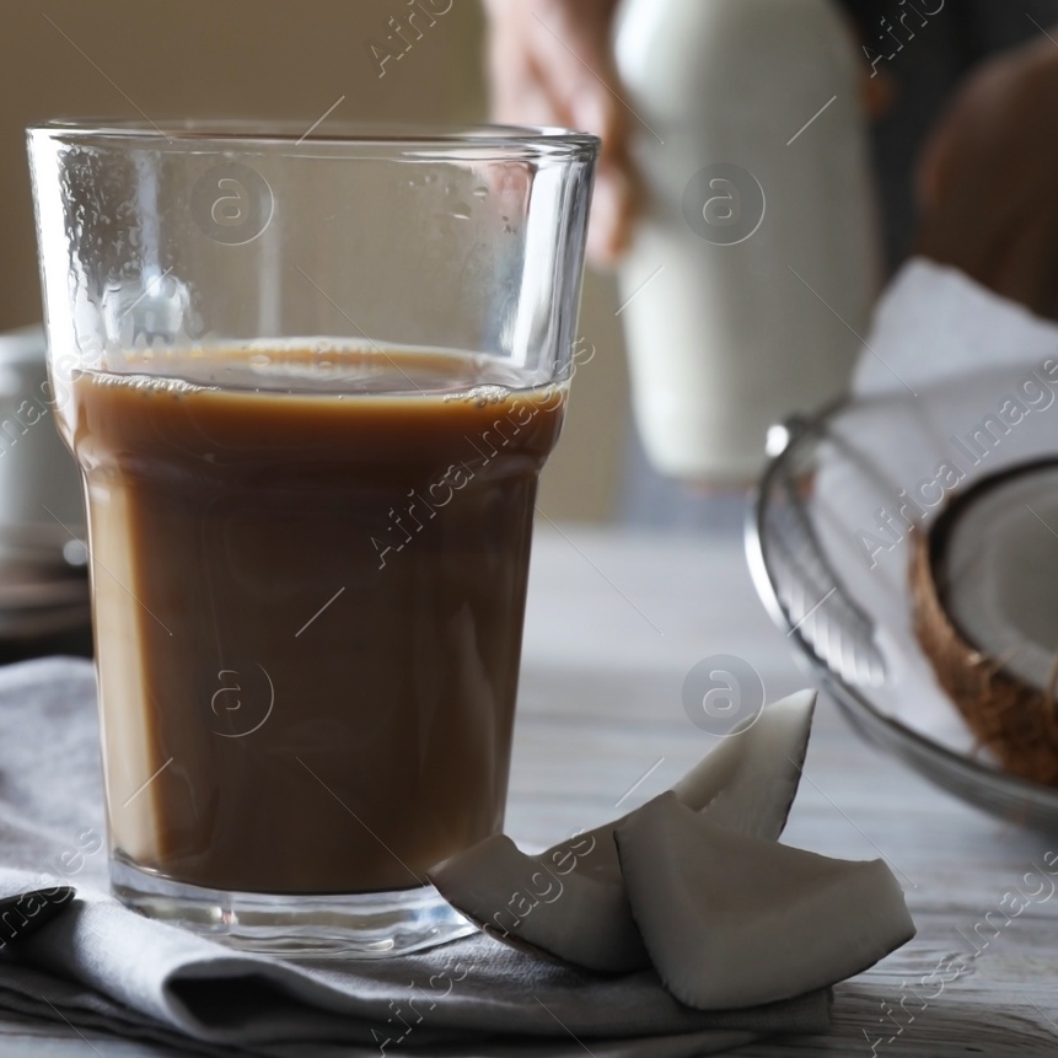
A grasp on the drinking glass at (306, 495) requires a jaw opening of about 8 cm.
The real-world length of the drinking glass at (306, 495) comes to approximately 14 cm.
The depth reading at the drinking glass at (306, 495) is 48 cm.
